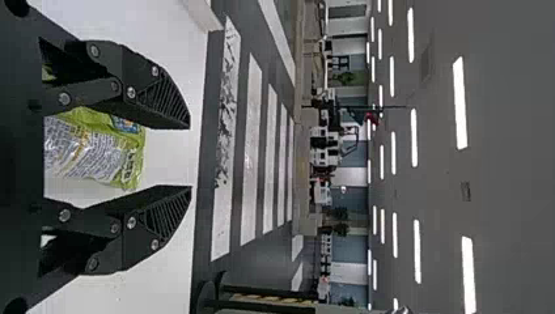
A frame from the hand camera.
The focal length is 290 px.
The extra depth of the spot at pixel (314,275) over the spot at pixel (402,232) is 4.92 meters.
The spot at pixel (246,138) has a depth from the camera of 3.30 meters.
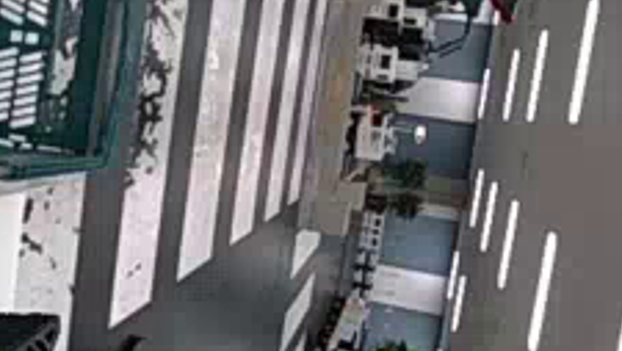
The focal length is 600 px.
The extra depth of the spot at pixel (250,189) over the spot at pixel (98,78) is 4.01 meters.
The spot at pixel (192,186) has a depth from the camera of 3.26 meters.
